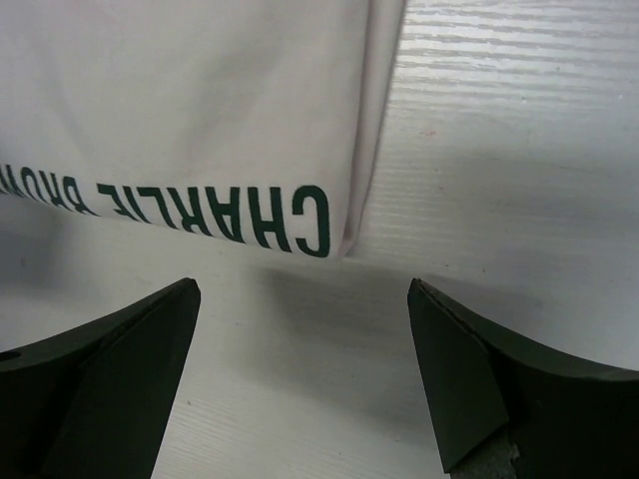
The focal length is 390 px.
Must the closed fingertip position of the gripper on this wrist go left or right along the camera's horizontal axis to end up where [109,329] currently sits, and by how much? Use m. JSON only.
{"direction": "left", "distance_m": 0.044}

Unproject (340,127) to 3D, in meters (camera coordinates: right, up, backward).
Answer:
(0.007, 0.041, -0.137)

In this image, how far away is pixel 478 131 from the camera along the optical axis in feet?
0.453

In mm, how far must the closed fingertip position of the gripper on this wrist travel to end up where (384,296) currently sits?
39

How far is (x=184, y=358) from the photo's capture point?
5.28 inches

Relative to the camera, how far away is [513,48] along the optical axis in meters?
0.128

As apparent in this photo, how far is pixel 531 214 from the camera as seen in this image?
0.139 meters

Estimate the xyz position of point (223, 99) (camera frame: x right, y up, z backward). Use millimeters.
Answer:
(-36, 54, -145)

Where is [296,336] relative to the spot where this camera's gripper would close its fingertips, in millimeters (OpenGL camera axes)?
(-5, -28, -41)

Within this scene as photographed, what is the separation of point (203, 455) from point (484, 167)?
229 mm

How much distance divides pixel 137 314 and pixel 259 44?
10.0 cm

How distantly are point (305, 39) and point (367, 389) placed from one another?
0.493 feet

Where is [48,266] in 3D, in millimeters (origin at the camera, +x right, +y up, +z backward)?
(-170, -13, -242)

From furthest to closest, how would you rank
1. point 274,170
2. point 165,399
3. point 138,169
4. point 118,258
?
point 118,258, point 138,169, point 274,170, point 165,399

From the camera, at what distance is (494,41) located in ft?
0.423

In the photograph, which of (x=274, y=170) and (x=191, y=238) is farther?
(x=191, y=238)

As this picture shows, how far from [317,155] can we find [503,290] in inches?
3.46

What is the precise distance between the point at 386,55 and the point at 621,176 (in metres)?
0.089

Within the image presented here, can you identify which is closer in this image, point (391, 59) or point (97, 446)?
point (97, 446)

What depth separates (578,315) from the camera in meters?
0.143

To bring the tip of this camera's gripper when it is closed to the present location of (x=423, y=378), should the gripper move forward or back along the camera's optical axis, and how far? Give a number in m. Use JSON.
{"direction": "back", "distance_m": 0.019}

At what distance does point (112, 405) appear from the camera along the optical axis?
88 millimetres

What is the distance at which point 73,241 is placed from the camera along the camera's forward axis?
0.228 m

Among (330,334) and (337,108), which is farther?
(330,334)

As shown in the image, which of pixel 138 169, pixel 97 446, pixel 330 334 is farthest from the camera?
pixel 330 334

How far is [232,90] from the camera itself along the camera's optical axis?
0.143 metres

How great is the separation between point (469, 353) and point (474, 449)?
0.070 feet
